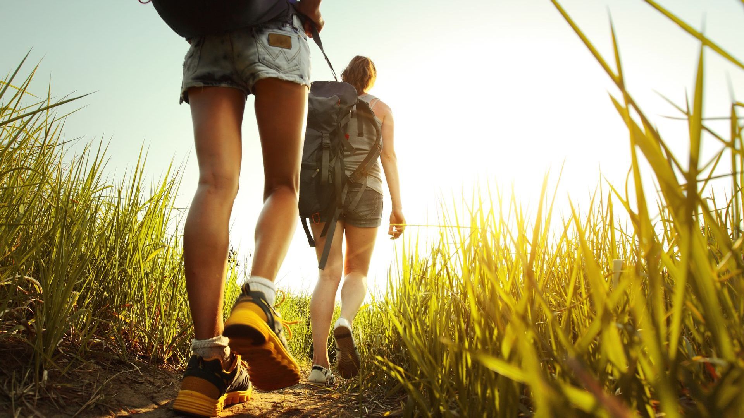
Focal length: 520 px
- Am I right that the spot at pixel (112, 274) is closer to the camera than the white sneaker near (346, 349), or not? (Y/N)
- Y.
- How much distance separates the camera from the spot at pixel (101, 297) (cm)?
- 158.3 centimeters, roughly.
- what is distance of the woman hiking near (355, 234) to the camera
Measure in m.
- Roughly 2.439 meters from the viewpoint.
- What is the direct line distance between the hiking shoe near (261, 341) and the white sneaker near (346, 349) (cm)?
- Around 93.3 centimeters.
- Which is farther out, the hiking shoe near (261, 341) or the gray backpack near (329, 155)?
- The gray backpack is further.
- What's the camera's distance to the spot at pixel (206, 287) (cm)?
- Maybe 129.8 centimeters.
